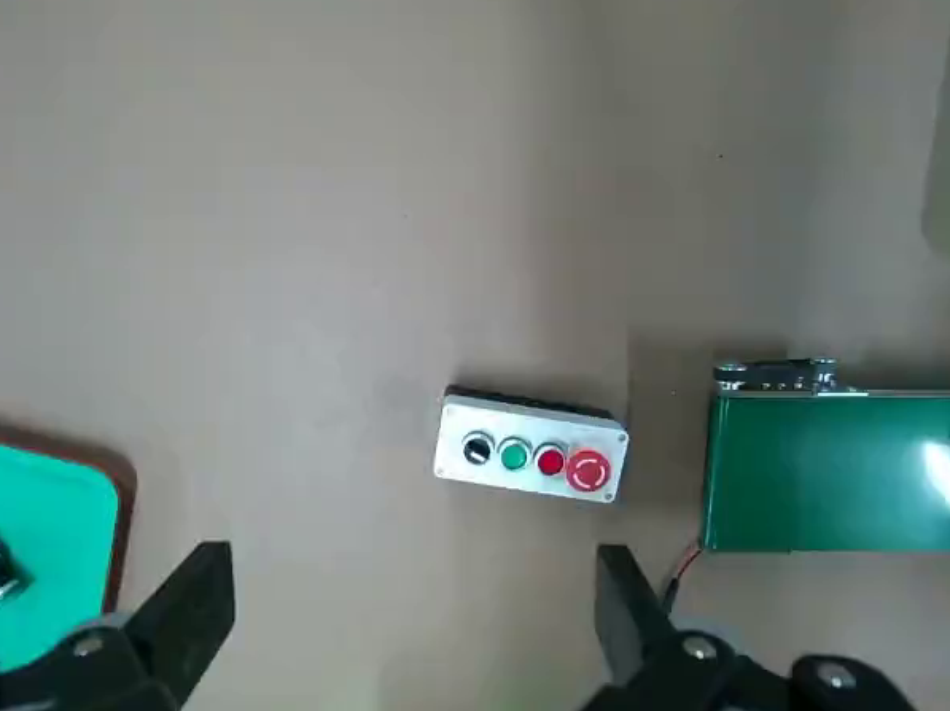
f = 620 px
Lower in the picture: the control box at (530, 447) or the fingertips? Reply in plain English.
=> In the picture, the fingertips appear lower than the control box at (530, 447).
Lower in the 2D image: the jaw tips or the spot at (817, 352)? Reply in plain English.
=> In the 2D image, the jaw tips appear lower than the spot at (817, 352).
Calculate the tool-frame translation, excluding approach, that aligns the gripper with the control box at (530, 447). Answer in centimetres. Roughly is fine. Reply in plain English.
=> The in-plane displacement from the gripper axis to the control box at (530, 447) amounts to 7 centimetres to the right and 8 centimetres down.
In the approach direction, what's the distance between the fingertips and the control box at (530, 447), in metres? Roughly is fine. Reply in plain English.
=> Projected onto the approach axis, the distance from the fingertips to the control box at (530, 447) comes to 0.39 metres.
